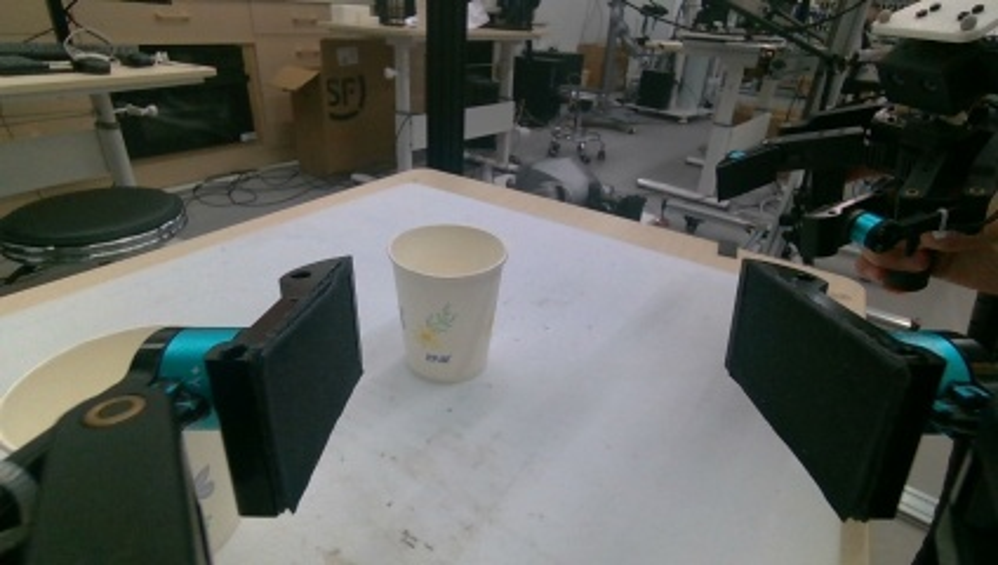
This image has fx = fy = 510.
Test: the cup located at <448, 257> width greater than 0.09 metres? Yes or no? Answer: no
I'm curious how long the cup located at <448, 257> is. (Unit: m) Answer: 0.100
